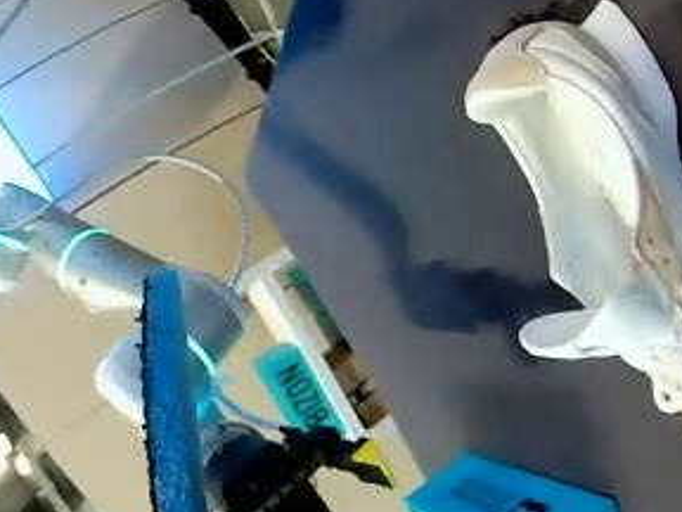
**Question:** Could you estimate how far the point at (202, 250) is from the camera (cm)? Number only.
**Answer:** 218.5

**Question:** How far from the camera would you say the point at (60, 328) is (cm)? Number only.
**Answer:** 191.5

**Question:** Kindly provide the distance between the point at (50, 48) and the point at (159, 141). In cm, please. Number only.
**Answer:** 77.7

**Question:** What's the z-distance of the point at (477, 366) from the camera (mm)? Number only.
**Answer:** 640

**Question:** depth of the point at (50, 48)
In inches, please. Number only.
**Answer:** 80.1

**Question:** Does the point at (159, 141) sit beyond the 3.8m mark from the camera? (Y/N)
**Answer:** N.

